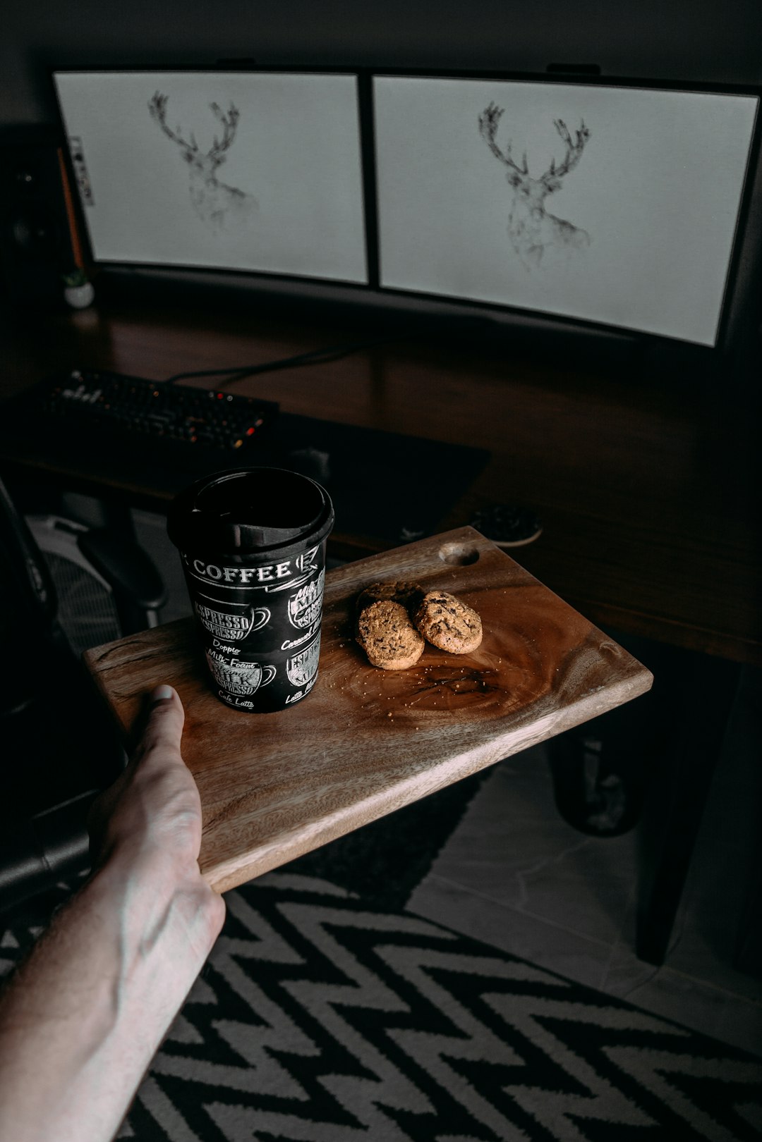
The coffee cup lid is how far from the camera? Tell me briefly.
0.74 meters.
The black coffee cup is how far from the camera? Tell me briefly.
0.69 meters.
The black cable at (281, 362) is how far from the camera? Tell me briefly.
1.52 meters.
